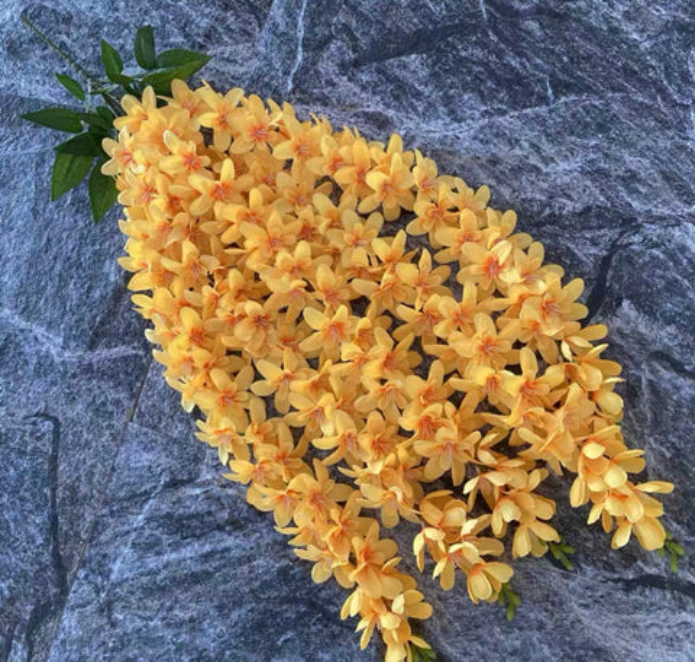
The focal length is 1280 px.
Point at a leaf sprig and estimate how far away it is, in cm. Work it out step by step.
Position in the image: (104, 112)
Edges: (51, 199), (154, 34)
Apparent size = sqrt((154 - 51)^2 + (199 - 34)^2) = 195 px
Actual size: about 18.8 cm
Depth = focal length * actual size / apparent size = 1280 * 18.8 / 195 = 123.4 cm
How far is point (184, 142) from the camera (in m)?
1.138
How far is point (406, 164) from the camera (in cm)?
116.8
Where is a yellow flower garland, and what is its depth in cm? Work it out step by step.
Position in the image: (368, 346)
Edges: (125, 99), (616, 546)
Apparent size = sqrt((616 - 125)^2 + (546 - 99)^2) = 664 px
Actual size: about 58.7 cm
Depth = focal length * actual size / apparent size = 1280 * 58.7 / 664 = 113.2 cm
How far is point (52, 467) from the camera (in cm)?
131.3
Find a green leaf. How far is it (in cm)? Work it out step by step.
Position in the image: (171, 74)
Edges: (144, 86), (209, 58)
Apparent size = sqrt((209 - 144)^2 + (86 - 58)^2) = 71 px
Actual size: about 6.7 cm
Depth = focal length * actual size / apparent size = 1280 * 6.7 / 71 = 120.8 cm
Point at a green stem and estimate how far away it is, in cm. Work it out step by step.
Position in the image: (77, 67)
Edges: (19, 15), (122, 112)
Apparent size = sqrt((122 - 19)^2 + (112 - 15)^2) = 141 px
Actual size: about 13.8 cm
Depth = focal length * actual size / apparent size = 1280 * 13.8 / 141 = 125.3 cm
